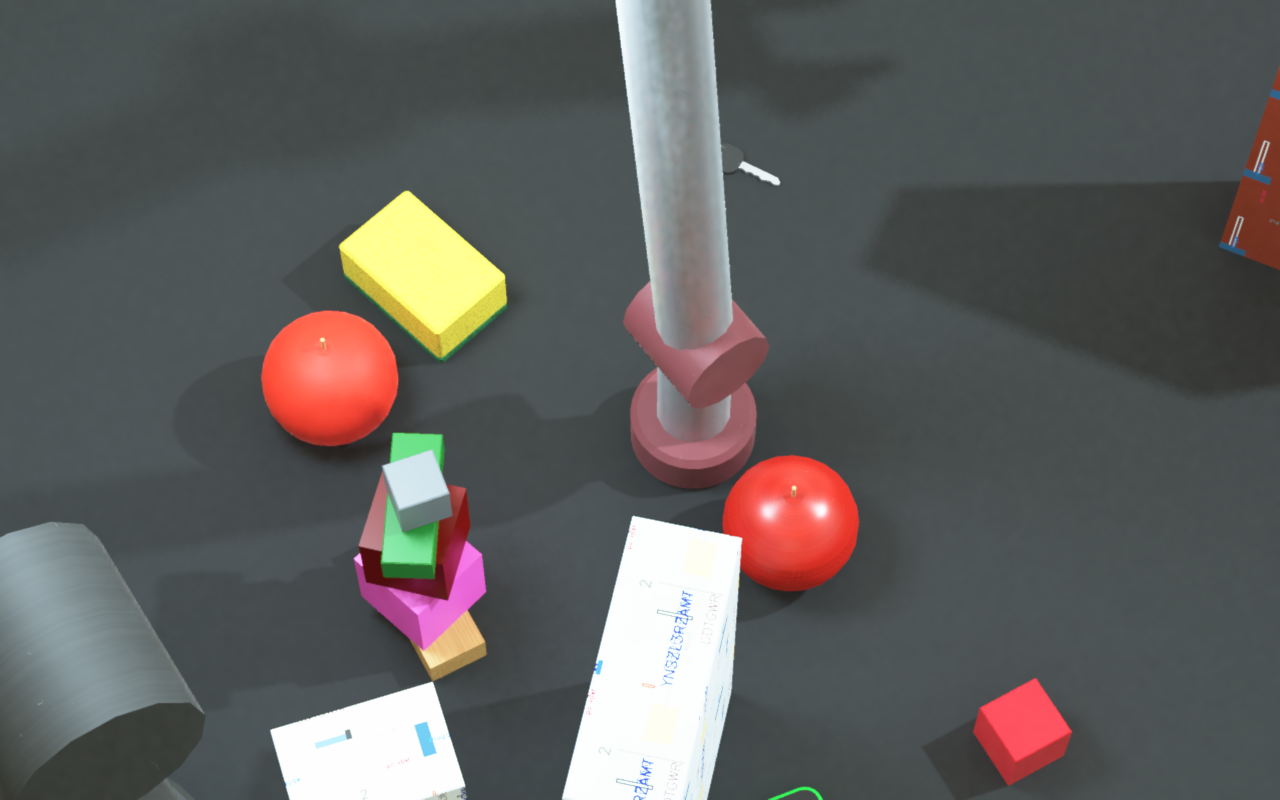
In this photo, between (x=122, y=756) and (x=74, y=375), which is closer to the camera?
(x=122, y=756)

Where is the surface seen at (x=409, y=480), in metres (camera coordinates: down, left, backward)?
(0.045, 0.128, -1.618)

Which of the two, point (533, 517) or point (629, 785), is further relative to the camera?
point (533, 517)

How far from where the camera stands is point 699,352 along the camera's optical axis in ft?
5.498

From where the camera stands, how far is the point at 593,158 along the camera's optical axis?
1921 mm

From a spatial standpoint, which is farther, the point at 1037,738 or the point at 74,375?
the point at 74,375

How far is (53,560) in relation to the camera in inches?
55.74

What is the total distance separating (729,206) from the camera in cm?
190.4

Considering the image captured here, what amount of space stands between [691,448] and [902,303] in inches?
7.35

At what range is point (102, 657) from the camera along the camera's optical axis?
1.390 m

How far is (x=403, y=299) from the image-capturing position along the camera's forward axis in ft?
5.985

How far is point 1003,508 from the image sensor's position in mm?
1800

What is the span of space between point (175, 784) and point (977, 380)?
558 millimetres

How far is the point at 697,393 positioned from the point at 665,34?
0.357 m

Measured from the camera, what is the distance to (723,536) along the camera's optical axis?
5.098 ft

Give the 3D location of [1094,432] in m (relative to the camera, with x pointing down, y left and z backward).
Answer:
(0.020, -0.284, -1.825)

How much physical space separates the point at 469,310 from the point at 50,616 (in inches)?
19.33

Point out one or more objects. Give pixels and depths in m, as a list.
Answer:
- block (417,490): 1.615 m
- cube (1022,731): 1.689 m
